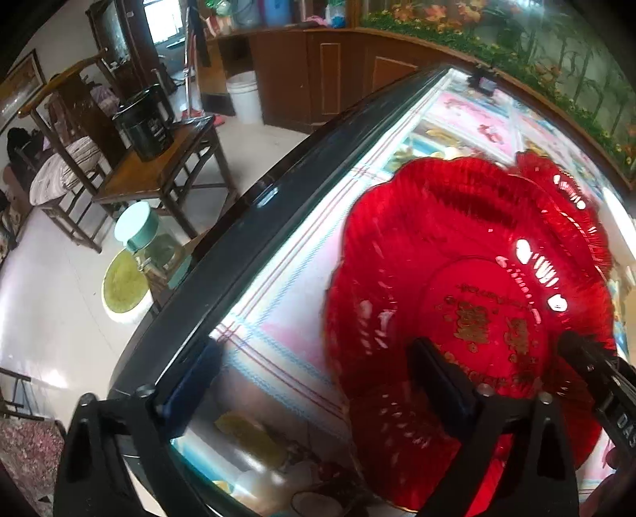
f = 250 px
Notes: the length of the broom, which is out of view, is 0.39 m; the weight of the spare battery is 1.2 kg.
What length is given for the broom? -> The broom's length is given as 0.39 m.
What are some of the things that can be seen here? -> There are shiny red scalloped trays, a wooden chair with a dark container on it, a jar with a teal lid, a white bin and black gripper parts.
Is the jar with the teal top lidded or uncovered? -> The jar has its teal lid on.
Could you estimate how far the teal-lidded jar at <147, 243> is from the camera? -> About 26.0 cm
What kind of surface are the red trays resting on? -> They rest on a dark-edged table with a colourful patterned covering.
